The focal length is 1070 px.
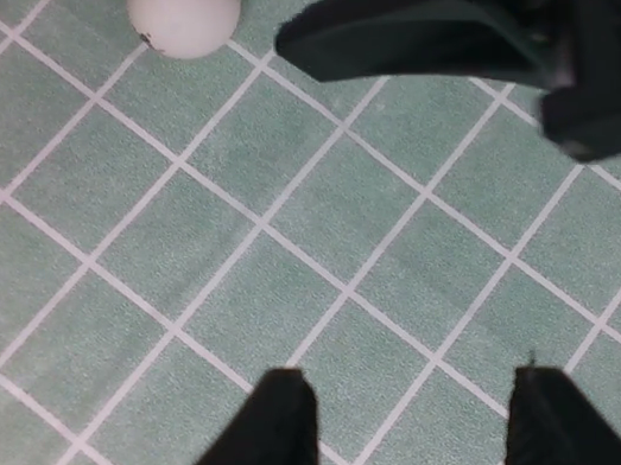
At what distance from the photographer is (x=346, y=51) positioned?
22.4cm

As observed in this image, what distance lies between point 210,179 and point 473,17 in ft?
0.643

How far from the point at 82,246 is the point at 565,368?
17.2 cm

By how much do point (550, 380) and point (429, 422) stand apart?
0.844 ft

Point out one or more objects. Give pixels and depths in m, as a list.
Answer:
- loose ball [183, 0]: 0.369 m

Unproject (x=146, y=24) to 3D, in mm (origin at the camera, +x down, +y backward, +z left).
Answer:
(-72, -372, 56)

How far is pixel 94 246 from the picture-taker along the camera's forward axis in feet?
1.232

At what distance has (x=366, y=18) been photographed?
0.212 m

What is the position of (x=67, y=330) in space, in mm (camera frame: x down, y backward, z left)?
(33, -369, 81)

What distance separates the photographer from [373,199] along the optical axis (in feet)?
1.255

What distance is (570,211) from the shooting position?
1.258ft

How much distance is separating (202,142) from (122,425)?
0.331 feet

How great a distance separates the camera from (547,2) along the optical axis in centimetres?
19.2

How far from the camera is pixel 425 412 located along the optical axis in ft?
1.192

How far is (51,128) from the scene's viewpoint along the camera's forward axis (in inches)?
15.19
